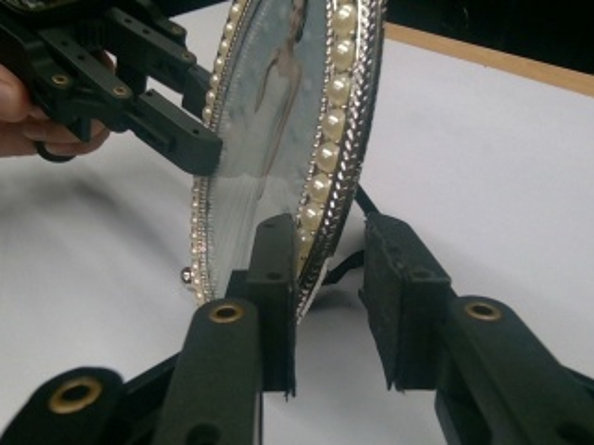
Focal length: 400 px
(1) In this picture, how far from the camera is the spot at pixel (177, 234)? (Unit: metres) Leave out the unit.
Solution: 0.250
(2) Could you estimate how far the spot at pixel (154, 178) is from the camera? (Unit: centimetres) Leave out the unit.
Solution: 29.1
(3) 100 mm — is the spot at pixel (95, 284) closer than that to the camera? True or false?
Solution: False
